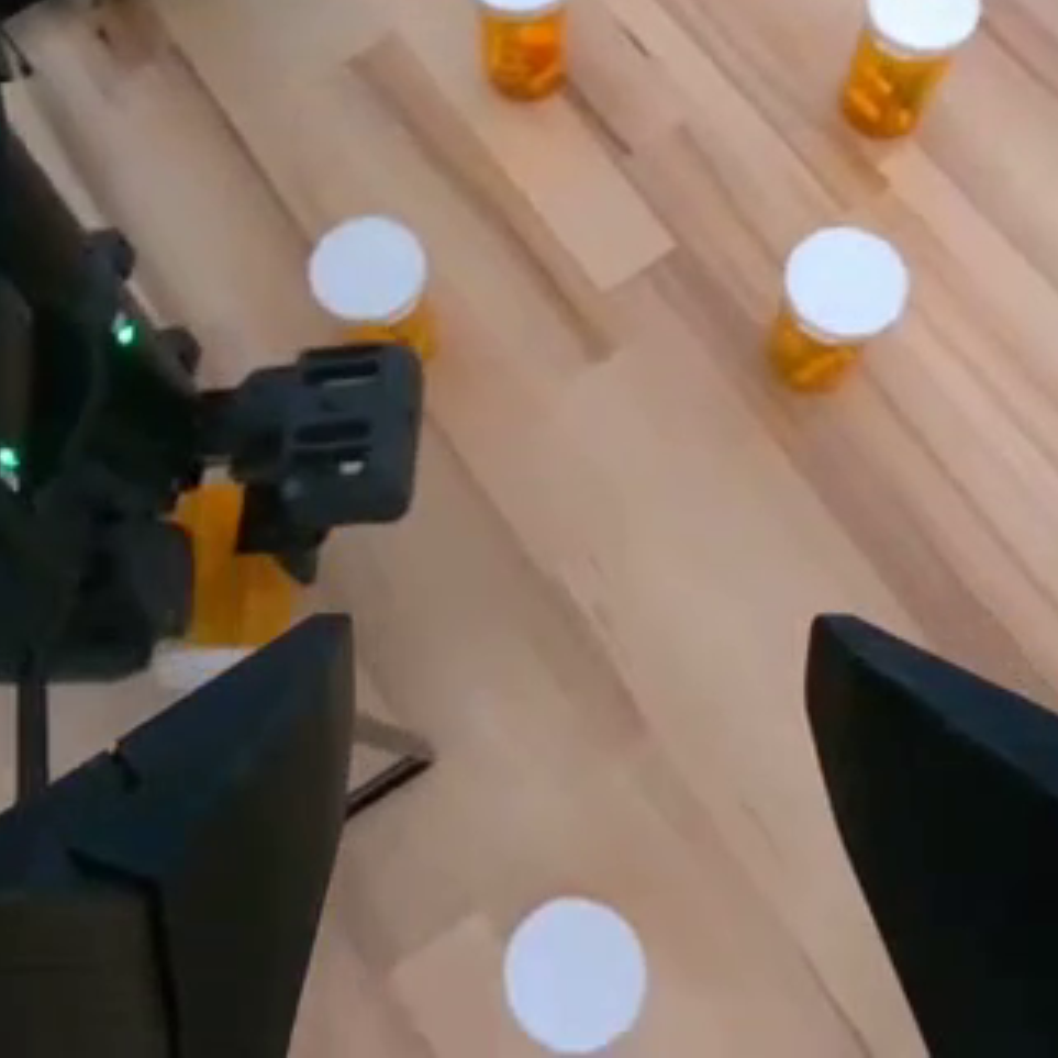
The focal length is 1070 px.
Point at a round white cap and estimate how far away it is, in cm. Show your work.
Pixel: (364, 262)
Edges: (311, 270), (426, 270)
Size in pixels = 426 - 311 = 115 px
Physical size ≈ 4.5 cm
Distance from the camera = focal length · physical size / size in pixels = 1070 · 4.5 / 115 = 41.9 cm
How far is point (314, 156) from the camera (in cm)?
51.1
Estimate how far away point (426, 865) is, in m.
0.409
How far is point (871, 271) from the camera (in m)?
0.399
